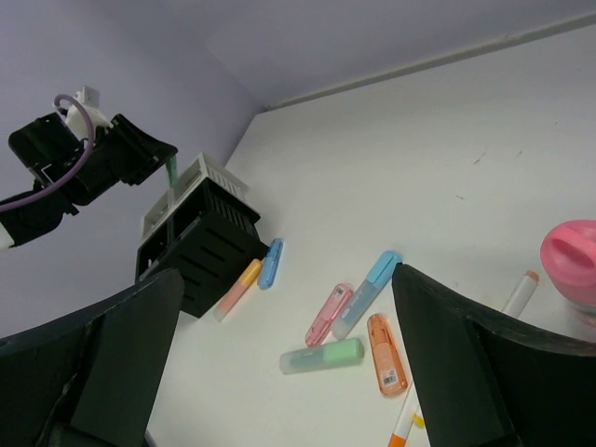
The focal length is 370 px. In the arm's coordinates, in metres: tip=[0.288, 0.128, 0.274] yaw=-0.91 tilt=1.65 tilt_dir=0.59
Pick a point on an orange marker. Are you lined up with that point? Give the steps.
Orange marker: at (387, 363)
Where the gripper would land if it went straight down: (495, 427)
Gap right in the image ≈ -0.074 m
Gap up in the image ≈ 0.070 m
Image right, in the arm's axes = (cos(yaw), sin(yaw)) = (cos(-0.91), sin(-0.91)) = (0.614, -0.790)
Image up, in the arm's axes = (-sin(yaw), cos(yaw)) = (0.790, 0.614)
Move = gap right × image right + gap up × image up = -0.074 × (0.614, -0.790) + 0.070 × (0.790, 0.614) = (0.010, 0.101) m
New position = tip + move = (0.288, 0.128) + (0.010, 0.101) = (0.298, 0.229) m
Length of the move = √(0.010² + 0.101²) = 0.101 m
Lined up (within 0.02 m)? 0.101 ≥ 0.02, so no
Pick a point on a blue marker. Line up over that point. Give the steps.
Blue marker: at (379, 275)
Where the gripper would land if it went straight down: (495, 427)
Gap right in the image ≈ -0.061 m
Gap up in the image ≈ 0.168 m
Image right, in the arm's axes = (cos(yaw), sin(yaw)) = (cos(-0.91), sin(-0.91)) = (0.614, -0.790)
Image up, in the arm's axes = (-sin(yaw), cos(yaw)) = (0.790, 0.614)
Move = gap right × image right + gap up × image up = -0.061 × (0.614, -0.790) + 0.168 × (0.790, 0.614) = (0.095, 0.151) m
New position = tip + move = (0.288, 0.128) + (0.095, 0.151) = (0.383, 0.279) m
Length of the move = √(0.095² + 0.151²) = 0.178 m
Lined up before the move (within 0.02 m)? 0.178 ≥ 0.02, so no
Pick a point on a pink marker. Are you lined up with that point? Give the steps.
Pink marker: at (342, 292)
Where the gripper would land if it went straight down: (495, 427)
Gap right in the image ≈ -0.116 m
Gap up in the image ≈ 0.171 m
Image right, in the arm's axes = (cos(yaw), sin(yaw)) = (cos(-0.91), sin(-0.91)) = (0.614, -0.790)
Image up, in the arm's axes = (-sin(yaw), cos(yaw)) = (0.790, 0.614)
Move = gap right × image right + gap up × image up = -0.116 × (0.614, -0.790) + 0.171 × (0.790, 0.614) = (0.064, 0.197) m
New position = tip + move = (0.288, 0.128) + (0.064, 0.197) = (0.352, 0.325) m
Length of the move = √(0.064² + 0.197²) = 0.207 m
Lined up (within 0.02 m)? 0.207 ≥ 0.02, so no
